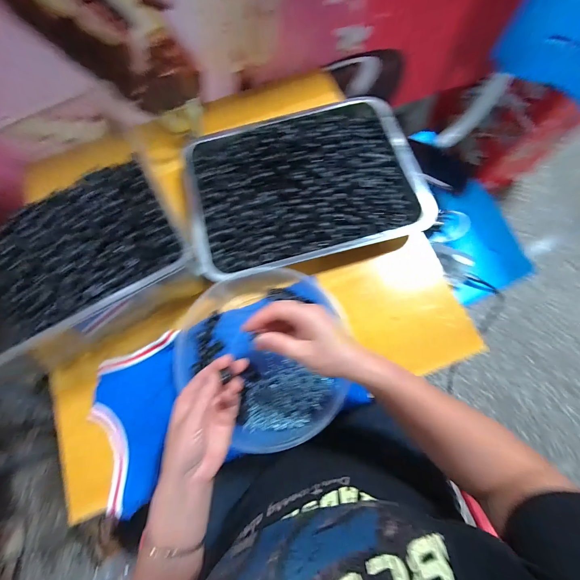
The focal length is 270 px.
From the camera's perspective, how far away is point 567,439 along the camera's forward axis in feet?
2.932

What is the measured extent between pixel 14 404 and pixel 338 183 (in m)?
1.198

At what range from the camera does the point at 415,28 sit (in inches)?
27.70

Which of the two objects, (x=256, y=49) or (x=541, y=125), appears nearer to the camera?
(x=256, y=49)

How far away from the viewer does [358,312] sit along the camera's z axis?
1.391ft

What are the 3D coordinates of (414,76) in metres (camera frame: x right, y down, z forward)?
(0.325, -0.560, 0.711)

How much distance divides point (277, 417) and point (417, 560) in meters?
0.212

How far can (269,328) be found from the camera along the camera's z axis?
1.068 ft

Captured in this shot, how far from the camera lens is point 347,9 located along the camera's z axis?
53.0 centimetres

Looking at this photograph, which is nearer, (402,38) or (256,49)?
(256,49)

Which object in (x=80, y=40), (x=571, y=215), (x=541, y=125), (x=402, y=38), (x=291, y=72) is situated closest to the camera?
(x=80, y=40)

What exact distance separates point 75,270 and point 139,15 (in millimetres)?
407

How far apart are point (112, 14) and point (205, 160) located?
0.769ft

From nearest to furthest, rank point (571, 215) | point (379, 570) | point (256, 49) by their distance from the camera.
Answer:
point (379, 570)
point (256, 49)
point (571, 215)

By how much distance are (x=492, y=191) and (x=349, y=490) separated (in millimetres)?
1319

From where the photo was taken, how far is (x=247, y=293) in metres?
0.410

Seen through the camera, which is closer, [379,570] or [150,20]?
[379,570]

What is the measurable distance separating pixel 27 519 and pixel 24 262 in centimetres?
100.7

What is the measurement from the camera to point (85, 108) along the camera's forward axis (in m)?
0.499

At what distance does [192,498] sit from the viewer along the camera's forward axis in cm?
27.7

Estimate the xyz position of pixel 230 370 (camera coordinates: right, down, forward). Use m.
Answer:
(-0.065, 0.088, 0.298)

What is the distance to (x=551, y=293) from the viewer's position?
97.7cm

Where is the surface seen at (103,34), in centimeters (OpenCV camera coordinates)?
(-28.6, -39.1, 41.7)
